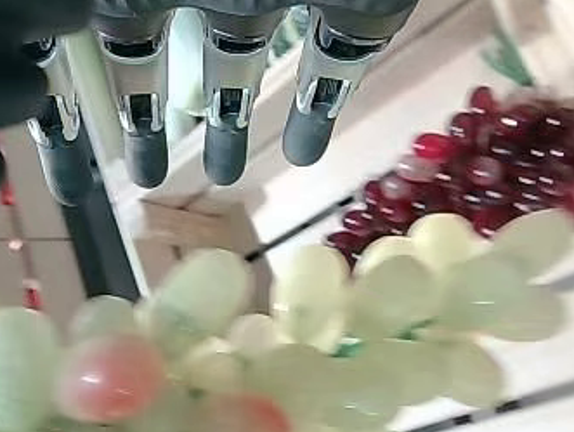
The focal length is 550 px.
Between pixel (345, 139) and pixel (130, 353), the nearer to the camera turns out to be pixel (130, 353).
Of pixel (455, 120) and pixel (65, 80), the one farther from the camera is pixel (455, 120).
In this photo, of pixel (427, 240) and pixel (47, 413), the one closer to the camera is pixel (47, 413).
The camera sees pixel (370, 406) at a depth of 5.1 inches.
